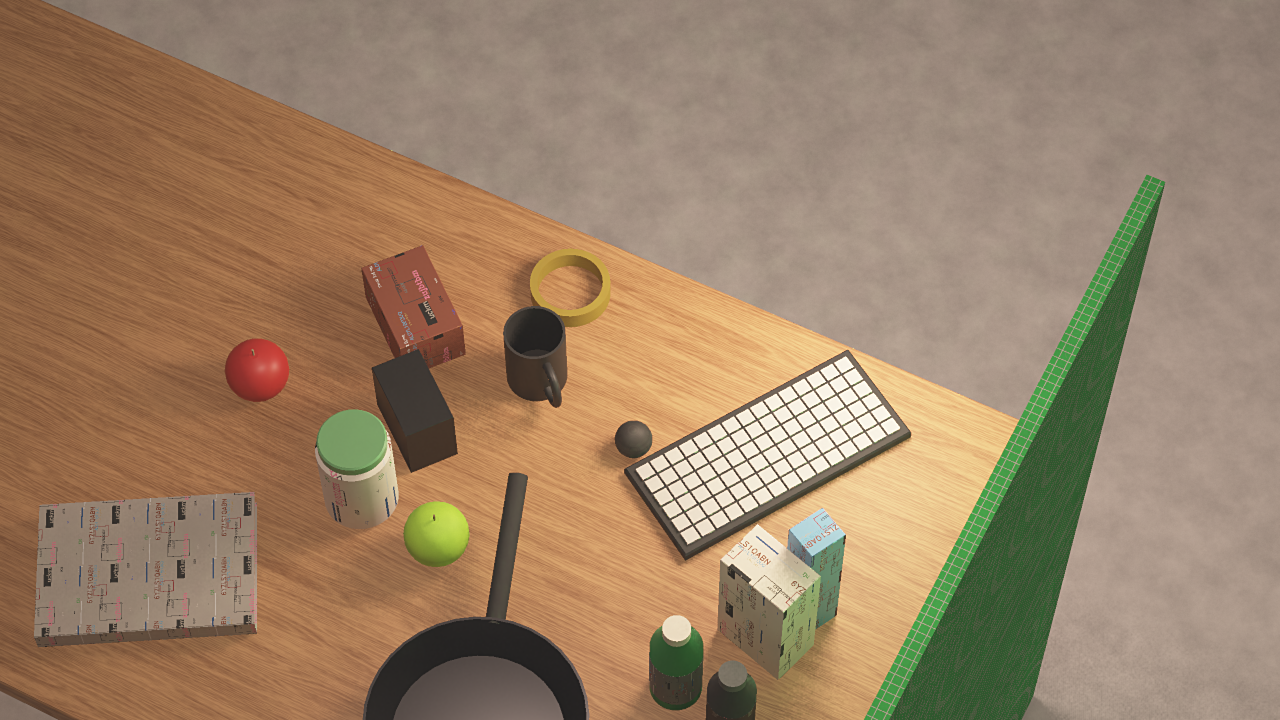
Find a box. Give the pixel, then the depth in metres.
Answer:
(415, 410), 3.316 metres

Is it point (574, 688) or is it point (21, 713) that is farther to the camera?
point (21, 713)

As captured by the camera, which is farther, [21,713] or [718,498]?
[21,713]

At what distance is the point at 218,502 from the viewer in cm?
332.3

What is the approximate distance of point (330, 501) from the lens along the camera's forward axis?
10.817 ft

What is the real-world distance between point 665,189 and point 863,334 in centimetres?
37.6

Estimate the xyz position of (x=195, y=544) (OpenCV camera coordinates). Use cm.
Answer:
(-48.9, 20.3, 329.6)

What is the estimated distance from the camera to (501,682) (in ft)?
10.60

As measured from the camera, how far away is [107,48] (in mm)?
3682

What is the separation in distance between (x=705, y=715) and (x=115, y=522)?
0.69m

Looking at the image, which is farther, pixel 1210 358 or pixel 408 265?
pixel 1210 358

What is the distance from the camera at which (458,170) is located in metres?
4.40

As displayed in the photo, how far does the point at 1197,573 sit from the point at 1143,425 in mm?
237

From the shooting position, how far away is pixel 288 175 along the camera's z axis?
3.58 meters

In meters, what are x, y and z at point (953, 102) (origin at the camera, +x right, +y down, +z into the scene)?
(0.467, -0.384, 4.465)

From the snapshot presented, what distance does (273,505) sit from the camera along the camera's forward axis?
3.35 meters

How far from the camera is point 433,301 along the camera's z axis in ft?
11.20

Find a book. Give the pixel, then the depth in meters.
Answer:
[146, 569], 3.280 meters

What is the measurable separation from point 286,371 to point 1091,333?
979mm
